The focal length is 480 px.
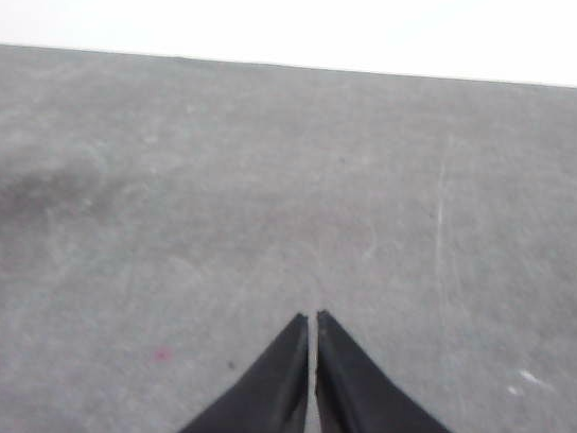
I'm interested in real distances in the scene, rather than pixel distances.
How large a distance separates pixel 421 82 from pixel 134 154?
1.378 ft

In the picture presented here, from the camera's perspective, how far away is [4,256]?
12.56 inches

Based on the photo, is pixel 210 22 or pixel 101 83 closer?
pixel 101 83

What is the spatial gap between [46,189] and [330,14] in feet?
1.45

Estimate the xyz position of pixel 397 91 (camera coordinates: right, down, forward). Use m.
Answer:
(0.144, -0.166, 0.630)

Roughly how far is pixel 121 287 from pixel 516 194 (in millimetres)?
330

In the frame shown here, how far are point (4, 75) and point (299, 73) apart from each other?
371 mm

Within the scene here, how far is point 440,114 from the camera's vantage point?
0.57m

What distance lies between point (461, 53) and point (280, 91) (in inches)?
10.57

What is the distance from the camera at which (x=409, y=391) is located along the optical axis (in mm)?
242

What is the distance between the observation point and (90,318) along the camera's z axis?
276 millimetres

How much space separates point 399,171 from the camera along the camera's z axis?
17.46 inches

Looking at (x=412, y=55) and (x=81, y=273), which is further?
(x=412, y=55)

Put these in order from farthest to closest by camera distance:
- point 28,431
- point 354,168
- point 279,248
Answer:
point 354,168 → point 279,248 → point 28,431

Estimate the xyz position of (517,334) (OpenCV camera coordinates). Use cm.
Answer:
(13.4, 6.9, 27.7)

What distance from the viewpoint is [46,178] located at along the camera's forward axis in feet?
1.32

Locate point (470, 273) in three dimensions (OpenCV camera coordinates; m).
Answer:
(0.124, 0.039, 0.322)

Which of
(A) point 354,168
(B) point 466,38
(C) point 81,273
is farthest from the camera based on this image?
(B) point 466,38

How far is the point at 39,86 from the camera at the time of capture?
22.89 inches

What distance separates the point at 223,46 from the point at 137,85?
0.15 metres

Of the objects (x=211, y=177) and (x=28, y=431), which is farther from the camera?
(x=211, y=177)

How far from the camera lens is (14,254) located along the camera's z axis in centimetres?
32.1

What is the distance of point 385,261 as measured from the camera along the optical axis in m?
0.33
